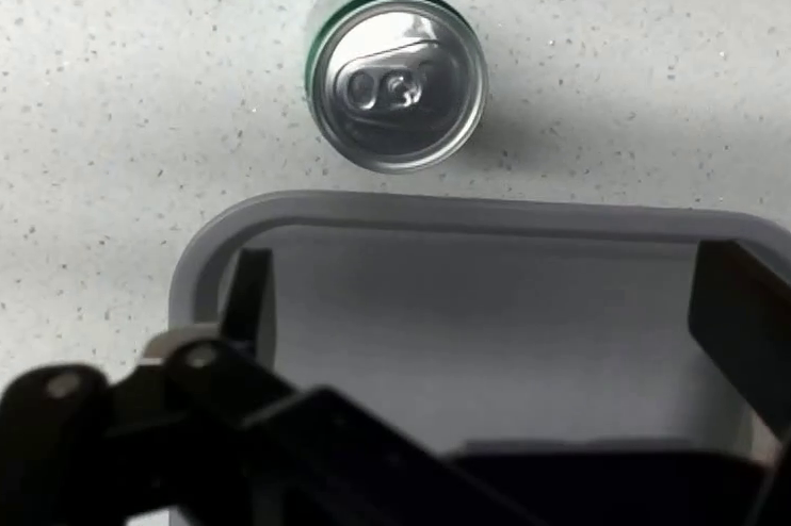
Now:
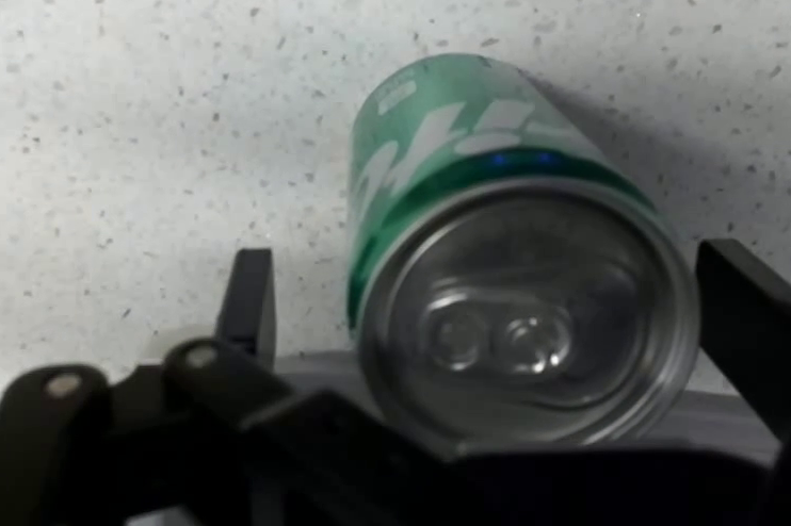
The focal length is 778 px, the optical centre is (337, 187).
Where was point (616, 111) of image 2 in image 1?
[477, 7]
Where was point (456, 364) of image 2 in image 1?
[364, 108]
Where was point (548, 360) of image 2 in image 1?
[411, 102]
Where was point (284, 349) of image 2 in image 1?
[269, 192]
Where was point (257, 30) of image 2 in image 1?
out of view
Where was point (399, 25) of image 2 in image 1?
out of view
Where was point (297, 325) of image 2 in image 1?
[278, 173]
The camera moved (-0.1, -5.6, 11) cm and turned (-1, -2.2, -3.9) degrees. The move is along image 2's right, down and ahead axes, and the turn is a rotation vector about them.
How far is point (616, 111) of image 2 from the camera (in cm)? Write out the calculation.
Match in image 1: (477, 7)
Lens distortion: small
Corrected for the turn = (477, 7) rotated by (1, 2.2, 3.9) degrees = (521, 2)
Shift in y = 2 - 111 = -109 px
Pixels from centre = 2 - 187 = -185 px
Depth = (focal length × move down - pixels from centre × move ahead) / shift = (778 × (-5.6) - (-185) × 11) / (-109) = (-4356.8 - (-2035)) / (-109) = -2321.8 / (-109) = 21.3 cm
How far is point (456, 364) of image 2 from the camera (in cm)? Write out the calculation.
Match in image 1: (364, 108)
Lens distortion: small
Corrected for the turn = (364, 108) rotated by (1, 2.2, 3.9) degrees = (400, 97)
Shift in y = 97 - 364 = -267 px
Pixels from centre = 97 - 187 = -90 px
Depth = (focal length × move down - pixels from centre × move ahead) / shift = (778 × (-5.6) - (-90) × 11) / (-267) = (-4356.8 - (-990)) / (-267) = -3366.8 / (-267) = 12.6 cm
